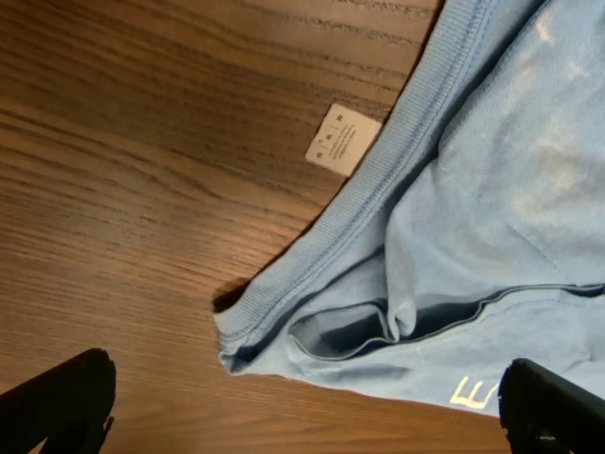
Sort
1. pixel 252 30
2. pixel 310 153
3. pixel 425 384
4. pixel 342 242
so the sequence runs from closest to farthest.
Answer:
1. pixel 252 30
2. pixel 310 153
3. pixel 342 242
4. pixel 425 384

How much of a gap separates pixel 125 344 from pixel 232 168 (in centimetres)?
11.9

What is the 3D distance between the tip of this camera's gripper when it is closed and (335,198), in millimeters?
100

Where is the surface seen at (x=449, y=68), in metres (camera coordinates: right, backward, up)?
(0.057, -0.156, 0.061)

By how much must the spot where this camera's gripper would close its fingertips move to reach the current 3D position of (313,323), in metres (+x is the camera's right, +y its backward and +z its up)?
(0.005, -0.118, -0.016)

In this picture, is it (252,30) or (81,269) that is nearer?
(252,30)

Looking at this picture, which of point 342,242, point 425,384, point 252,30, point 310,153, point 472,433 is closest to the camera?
point 252,30

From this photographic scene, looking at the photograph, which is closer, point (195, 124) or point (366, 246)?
point (195, 124)

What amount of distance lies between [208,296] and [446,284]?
0.121 metres

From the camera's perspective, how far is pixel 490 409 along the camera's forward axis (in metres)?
0.292

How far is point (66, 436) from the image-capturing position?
82mm

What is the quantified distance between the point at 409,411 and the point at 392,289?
0.148m

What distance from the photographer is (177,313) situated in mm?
210

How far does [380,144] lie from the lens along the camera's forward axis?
17.1 cm

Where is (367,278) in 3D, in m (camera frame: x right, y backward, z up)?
(0.033, -0.204, -0.026)

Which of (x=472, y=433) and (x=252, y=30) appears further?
(x=472, y=433)

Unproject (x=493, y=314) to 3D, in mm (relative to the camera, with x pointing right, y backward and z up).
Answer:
(104, -220, -48)

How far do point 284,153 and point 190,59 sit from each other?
0.049 meters

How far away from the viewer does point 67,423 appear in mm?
80

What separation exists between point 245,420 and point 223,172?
0.181m

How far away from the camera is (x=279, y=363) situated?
0.216 metres

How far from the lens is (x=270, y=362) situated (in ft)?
0.702

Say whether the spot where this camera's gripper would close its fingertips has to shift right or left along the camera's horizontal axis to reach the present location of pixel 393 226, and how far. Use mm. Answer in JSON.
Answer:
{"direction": "right", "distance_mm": 40}

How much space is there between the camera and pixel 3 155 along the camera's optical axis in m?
0.156

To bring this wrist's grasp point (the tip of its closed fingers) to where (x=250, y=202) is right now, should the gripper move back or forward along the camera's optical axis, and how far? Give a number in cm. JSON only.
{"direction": "forward", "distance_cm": 8.5}

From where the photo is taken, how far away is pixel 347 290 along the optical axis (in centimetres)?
20.7

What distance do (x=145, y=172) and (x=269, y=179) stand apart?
0.164 feet
